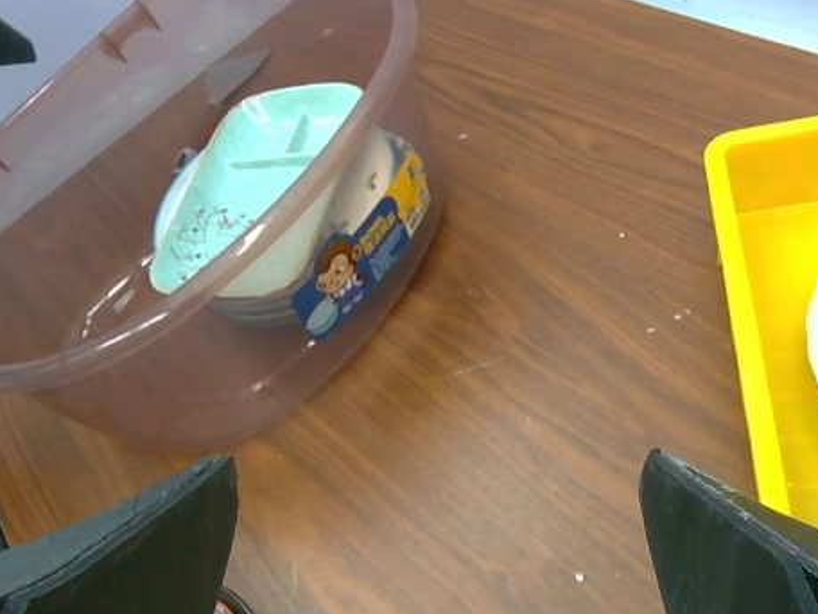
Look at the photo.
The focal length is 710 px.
Question: Is the yellow tray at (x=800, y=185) sitting left or right of the fingertips?
Answer: Easy: right.

Question: What distance along the pointing axis separates the jaws from the yellow tray?
Answer: That'd be 30.3 cm.

